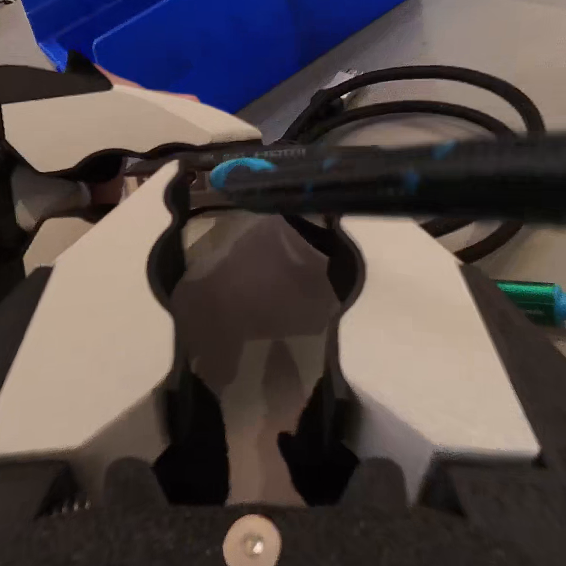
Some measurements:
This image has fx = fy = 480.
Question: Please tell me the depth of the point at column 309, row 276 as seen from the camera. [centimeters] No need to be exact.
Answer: Around 25 centimeters

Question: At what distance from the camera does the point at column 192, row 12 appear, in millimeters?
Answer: Around 270 millimeters

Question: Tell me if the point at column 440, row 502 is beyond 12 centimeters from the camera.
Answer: Nope

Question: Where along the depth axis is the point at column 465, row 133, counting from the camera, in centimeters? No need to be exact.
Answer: Around 28 centimeters

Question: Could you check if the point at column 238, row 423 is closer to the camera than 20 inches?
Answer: Yep

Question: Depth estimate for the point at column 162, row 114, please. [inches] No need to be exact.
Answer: Around 6 inches

